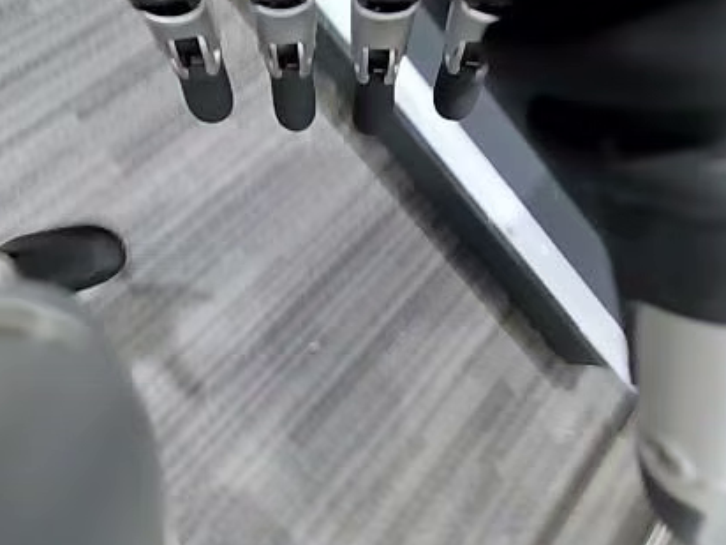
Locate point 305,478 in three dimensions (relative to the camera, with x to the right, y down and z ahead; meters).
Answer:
(-0.065, 0.231, 0.633)

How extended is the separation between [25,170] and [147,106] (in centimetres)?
13.6

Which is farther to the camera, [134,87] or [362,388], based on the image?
[362,388]

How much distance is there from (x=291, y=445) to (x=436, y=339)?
0.220 metres

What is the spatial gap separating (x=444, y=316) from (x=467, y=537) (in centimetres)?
27.3

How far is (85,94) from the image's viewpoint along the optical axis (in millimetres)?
574

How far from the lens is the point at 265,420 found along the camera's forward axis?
62.1 cm

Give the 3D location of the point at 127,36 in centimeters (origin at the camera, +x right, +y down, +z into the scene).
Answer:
(-25.8, -25.9, 59.5)

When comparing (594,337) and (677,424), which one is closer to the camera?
(677,424)

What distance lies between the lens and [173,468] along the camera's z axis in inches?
22.90

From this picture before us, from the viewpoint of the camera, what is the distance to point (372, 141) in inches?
27.67

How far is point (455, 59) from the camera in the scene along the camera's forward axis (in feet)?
0.454

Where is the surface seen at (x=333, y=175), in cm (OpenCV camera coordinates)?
(-3.7, -12.1, 67.7)

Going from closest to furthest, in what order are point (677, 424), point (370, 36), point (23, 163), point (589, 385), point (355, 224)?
point (677, 424)
point (370, 36)
point (23, 163)
point (355, 224)
point (589, 385)

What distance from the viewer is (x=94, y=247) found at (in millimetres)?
555

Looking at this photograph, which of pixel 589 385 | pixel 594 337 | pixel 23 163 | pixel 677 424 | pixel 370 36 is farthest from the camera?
pixel 589 385

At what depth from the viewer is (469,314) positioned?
736 mm

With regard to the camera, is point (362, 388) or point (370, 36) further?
point (362, 388)

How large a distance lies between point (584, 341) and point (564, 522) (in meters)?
0.293

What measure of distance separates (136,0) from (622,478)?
2.945 feet

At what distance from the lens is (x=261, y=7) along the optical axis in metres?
0.138

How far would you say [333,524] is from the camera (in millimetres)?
641

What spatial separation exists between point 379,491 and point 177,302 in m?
0.322
